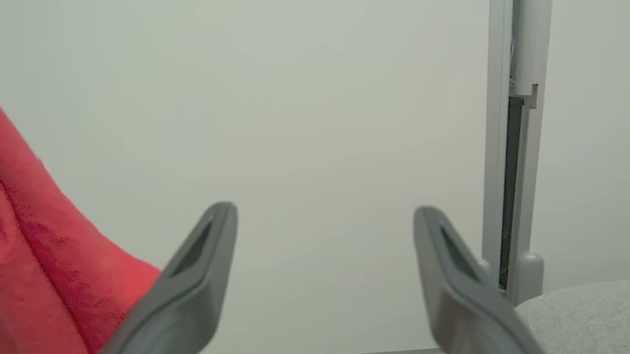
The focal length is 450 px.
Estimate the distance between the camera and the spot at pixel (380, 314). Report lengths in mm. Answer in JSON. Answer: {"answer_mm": 708}
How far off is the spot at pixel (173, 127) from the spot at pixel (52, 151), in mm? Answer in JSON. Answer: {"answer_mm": 178}
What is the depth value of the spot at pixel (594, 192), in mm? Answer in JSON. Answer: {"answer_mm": 642}
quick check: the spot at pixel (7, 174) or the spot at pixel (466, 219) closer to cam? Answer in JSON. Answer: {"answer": "spot at pixel (7, 174)"}
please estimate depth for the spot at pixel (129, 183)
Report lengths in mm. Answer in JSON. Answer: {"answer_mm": 650}
